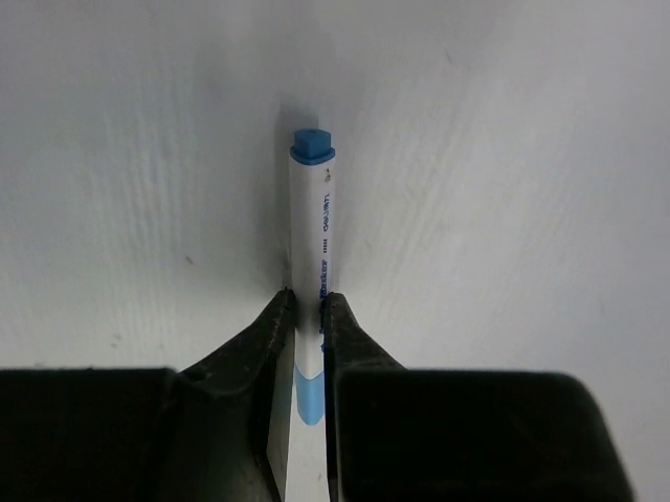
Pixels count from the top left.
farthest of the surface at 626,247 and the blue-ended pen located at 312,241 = The surface at 626,247
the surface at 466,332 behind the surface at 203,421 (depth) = 14 cm
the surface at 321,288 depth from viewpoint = 14 cm
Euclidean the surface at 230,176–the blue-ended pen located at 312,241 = 3 cm
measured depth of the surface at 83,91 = 10 cm
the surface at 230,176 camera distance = 12 cm
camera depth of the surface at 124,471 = 3 cm
